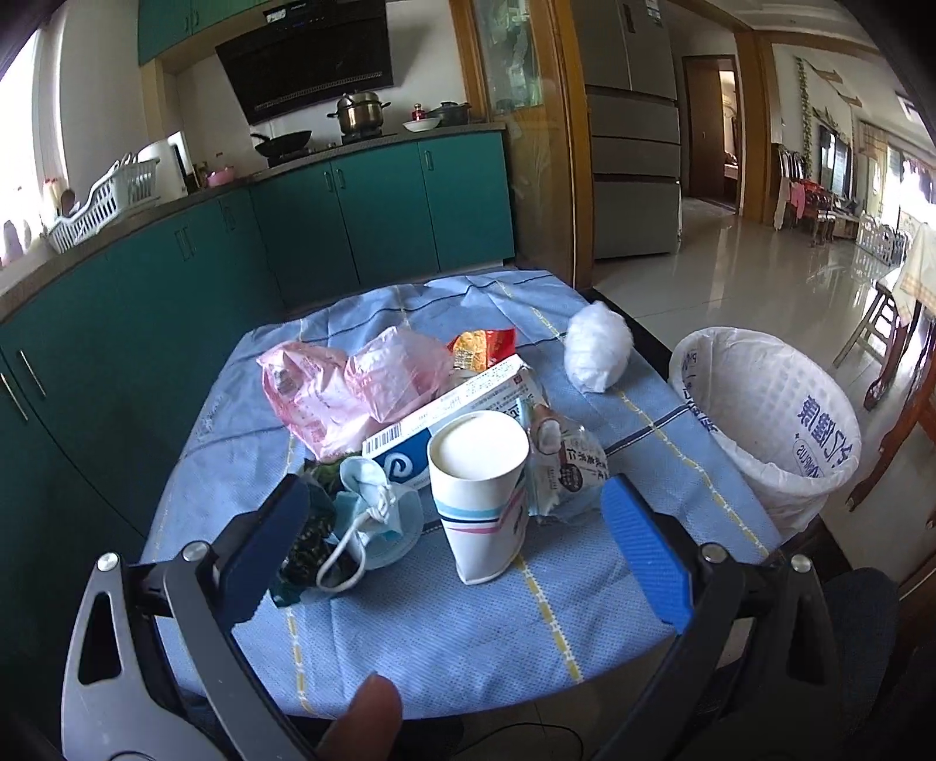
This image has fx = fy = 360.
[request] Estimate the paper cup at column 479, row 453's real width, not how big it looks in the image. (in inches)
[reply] 1.9 in or so.
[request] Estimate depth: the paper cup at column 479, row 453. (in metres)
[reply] It's roughly 0.181 m from the lens.
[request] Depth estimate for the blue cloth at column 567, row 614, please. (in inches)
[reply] Close to 6.7 in.
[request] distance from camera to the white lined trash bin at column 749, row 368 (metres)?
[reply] Maybe 0.395 m.
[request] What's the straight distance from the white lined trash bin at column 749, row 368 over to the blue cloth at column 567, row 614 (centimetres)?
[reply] 45.4 cm or so.
